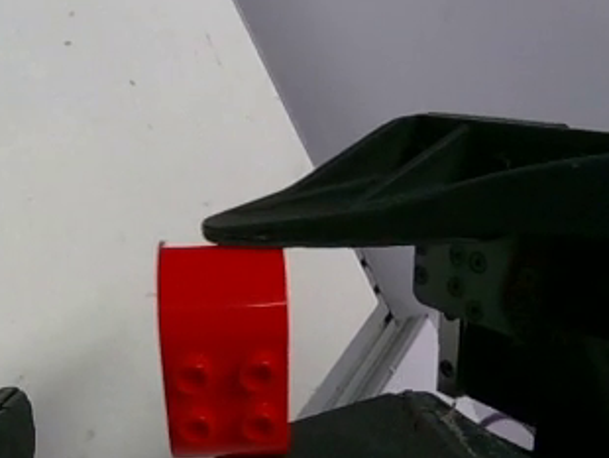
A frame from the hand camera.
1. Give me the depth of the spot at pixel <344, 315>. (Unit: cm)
approximately 64.5 cm
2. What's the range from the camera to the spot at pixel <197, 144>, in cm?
approximately 54.8 cm
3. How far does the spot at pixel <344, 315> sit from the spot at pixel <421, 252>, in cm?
approximately 40.3 cm
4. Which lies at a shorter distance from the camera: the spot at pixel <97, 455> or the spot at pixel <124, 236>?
the spot at pixel <97, 455>
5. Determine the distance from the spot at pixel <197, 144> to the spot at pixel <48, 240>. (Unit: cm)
approximately 15.8 cm
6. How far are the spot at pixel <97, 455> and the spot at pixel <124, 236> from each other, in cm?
approximately 13.4 cm
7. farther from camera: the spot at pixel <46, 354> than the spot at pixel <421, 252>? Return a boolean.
true
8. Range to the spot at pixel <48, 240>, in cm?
approximately 42.0 cm
